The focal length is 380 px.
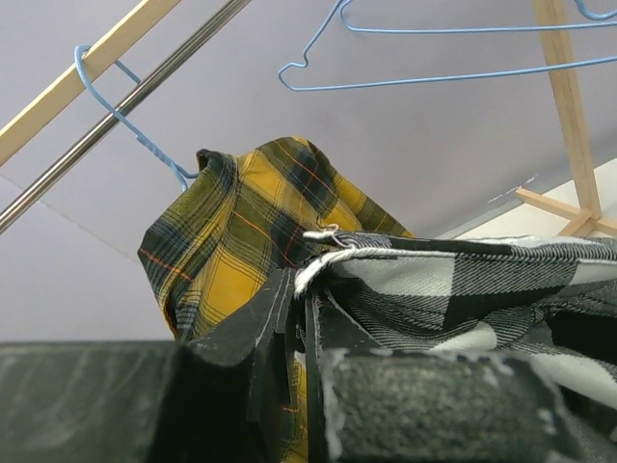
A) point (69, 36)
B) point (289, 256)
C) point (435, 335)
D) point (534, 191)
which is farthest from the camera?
point (534, 191)

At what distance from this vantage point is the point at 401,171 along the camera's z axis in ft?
2.202

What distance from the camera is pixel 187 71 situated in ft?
1.714

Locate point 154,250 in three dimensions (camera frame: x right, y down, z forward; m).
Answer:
(-0.105, 0.010, 0.251)

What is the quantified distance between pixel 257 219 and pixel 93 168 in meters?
0.419

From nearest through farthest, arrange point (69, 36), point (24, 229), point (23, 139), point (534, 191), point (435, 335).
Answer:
1. point (435, 335)
2. point (23, 139)
3. point (69, 36)
4. point (24, 229)
5. point (534, 191)

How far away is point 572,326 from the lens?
132 millimetres

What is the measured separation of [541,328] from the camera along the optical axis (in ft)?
0.429

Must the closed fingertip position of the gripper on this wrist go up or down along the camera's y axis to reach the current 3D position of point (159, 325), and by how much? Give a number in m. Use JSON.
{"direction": "down", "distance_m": 0.160}

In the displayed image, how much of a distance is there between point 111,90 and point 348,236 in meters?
0.539

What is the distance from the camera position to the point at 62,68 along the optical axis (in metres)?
0.508

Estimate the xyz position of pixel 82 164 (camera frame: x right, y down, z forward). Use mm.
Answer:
(-366, -112, 595)

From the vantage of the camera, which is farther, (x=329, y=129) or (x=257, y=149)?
(x=329, y=129)

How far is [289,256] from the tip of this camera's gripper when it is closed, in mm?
206

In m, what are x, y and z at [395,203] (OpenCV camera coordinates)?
(0.158, -0.061, 0.717)

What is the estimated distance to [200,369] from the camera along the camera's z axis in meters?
0.039

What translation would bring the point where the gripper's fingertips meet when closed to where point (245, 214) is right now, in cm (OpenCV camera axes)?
(-5.3, -3.4, 17.3)

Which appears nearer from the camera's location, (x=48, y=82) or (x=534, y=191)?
(x=48, y=82)

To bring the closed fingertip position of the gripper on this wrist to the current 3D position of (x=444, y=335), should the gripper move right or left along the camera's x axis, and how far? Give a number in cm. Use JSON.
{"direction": "right", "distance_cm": 4.8}

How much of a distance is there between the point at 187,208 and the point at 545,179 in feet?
2.254

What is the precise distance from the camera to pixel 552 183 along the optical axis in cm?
68.6

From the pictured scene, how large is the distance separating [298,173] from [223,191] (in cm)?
14.8

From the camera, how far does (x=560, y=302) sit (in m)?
0.127

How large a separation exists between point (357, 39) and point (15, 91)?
47.9 centimetres

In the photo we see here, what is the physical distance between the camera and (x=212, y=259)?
276mm

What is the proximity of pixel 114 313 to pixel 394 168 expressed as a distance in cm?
56.0

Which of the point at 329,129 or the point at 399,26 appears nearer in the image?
the point at 399,26
